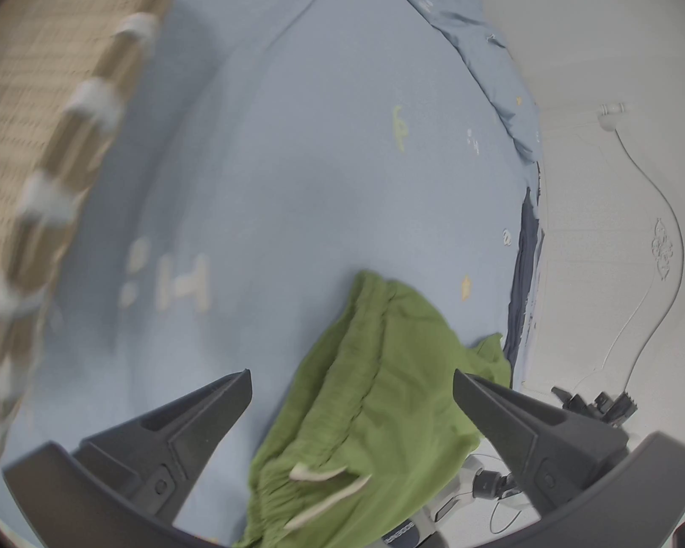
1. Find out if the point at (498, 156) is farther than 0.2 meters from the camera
Yep
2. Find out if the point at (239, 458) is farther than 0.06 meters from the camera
Yep
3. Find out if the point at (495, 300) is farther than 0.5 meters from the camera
Nope
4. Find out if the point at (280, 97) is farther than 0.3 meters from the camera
Nope
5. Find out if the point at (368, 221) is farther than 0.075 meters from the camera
Yep
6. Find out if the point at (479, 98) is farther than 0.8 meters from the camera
Nope
